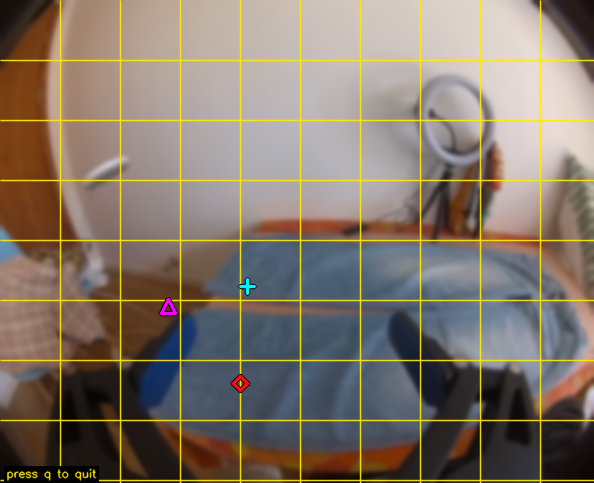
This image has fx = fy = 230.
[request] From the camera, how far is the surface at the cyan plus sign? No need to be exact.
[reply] Depth: 19 inches.
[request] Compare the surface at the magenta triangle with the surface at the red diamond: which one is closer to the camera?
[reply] It looks like the surface at the red diamond is nearer.
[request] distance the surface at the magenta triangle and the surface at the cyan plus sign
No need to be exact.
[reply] Estimated: 26 inches.
